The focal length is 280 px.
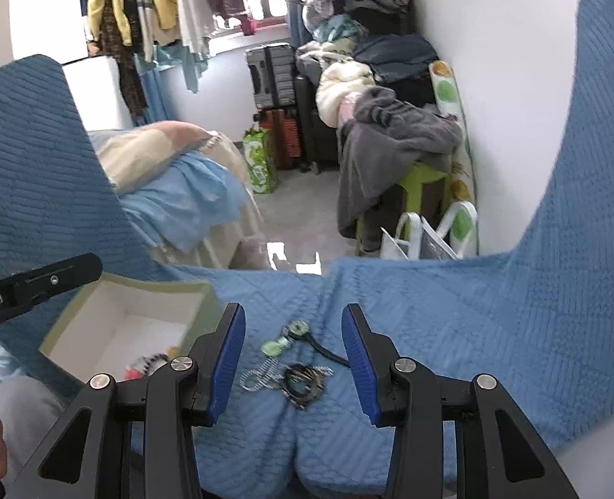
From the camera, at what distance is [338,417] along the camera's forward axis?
11.15 inches

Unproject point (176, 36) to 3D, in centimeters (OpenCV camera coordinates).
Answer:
(-72.3, -120.4, 113.4)

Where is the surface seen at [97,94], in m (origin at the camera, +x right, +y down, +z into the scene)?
(-1.717, -1.272, 1.587)

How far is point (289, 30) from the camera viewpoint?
1550mm

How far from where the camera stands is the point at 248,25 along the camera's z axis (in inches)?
59.53

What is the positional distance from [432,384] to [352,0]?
1.573m

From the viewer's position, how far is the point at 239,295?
0.457 meters

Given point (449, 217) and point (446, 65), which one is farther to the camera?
point (446, 65)

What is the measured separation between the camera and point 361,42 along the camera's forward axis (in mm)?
1038

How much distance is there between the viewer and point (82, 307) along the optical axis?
34.2 cm

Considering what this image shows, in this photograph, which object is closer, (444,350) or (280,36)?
(444,350)

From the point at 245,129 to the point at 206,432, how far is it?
2295 millimetres

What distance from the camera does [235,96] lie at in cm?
198.9

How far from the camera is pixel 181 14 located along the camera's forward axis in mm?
874

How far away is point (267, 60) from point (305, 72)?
242 millimetres

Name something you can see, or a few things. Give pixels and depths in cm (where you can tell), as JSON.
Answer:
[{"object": "dark bracelet", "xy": [303, 383]}, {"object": "white bag", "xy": [412, 239], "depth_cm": 57.1}]

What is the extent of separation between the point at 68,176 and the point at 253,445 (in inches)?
18.98
